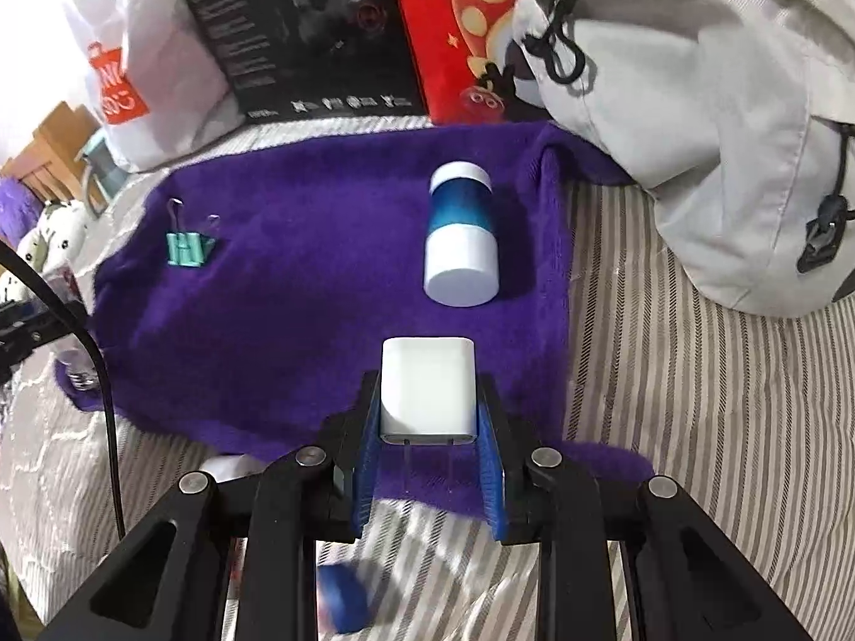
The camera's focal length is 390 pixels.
Query: If you edit the photo so the blue-and-white bottle @ x=461, y=240 and the teal binder clip trade places, would the teal binder clip then be on the left or right of the blue-and-white bottle @ x=461, y=240?
Result: Right.
Query: Ranked by vertical place in the image, with rank 1 nearest the top edge, which of the blue-and-white bottle @ x=461, y=240 or the white charger plug has the lower-numbered rank?
Result: The blue-and-white bottle.
Query: Which side of the blue-and-white bottle @ x=461, y=240, left or right in the camera view, faces away from the teal binder clip?
Result: Right.
Query: If the photo were rotated a quarter turn counterclockwise, would the grey backpack @ x=736, y=121 end up nearer the top or bottom?
Result: Top.
Query: If the photo were read like a map with north at the top, which of the white charger plug or the teal binder clip would be further south?
Result: The white charger plug.
